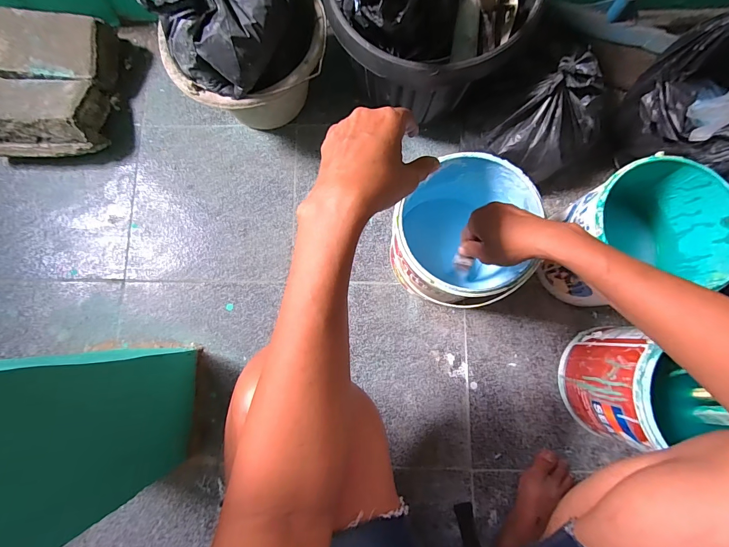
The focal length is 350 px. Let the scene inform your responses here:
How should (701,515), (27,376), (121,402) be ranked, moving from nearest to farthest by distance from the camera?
(701,515), (27,376), (121,402)

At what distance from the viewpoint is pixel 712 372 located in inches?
10.70

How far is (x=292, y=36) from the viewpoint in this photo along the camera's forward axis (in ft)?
1.64

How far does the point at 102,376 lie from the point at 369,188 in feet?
1.22

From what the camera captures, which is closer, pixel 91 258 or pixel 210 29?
pixel 210 29

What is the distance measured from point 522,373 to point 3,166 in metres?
1.01

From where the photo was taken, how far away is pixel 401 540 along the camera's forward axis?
1.141 ft

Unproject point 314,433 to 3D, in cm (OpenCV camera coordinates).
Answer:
(-3.3, 10.3, 22.1)

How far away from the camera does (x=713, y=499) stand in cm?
24.6

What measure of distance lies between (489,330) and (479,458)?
20.6cm

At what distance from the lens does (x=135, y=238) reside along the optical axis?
623 millimetres

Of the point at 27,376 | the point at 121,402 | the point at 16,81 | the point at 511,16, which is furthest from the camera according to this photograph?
the point at 16,81

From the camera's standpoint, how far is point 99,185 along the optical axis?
0.64 m

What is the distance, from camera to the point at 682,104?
493 mm

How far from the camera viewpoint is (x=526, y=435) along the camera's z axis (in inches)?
22.26

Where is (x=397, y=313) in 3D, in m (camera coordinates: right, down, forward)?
(0.057, 0.070, 0.603)

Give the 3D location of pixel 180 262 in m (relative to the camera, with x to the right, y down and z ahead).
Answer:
(-0.334, -0.020, 0.618)

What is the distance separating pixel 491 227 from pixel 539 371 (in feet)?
1.08

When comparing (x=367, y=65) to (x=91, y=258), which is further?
(x=91, y=258)

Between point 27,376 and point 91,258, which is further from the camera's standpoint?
point 91,258

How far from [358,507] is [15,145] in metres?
0.81

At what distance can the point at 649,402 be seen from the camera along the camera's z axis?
401 millimetres

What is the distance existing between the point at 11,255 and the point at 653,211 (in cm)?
108.4
